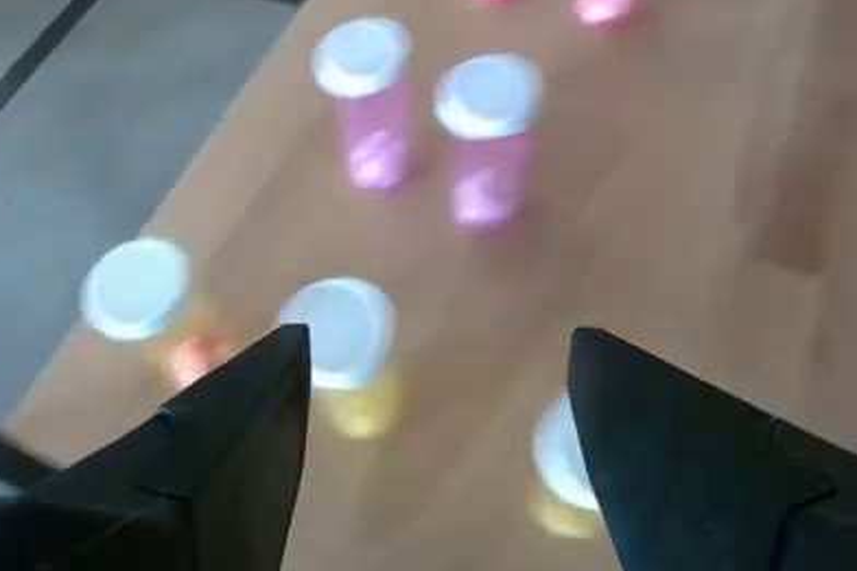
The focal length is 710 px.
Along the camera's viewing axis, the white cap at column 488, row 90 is 20.3 cm out.
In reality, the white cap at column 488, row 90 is 3.0 cm wide.
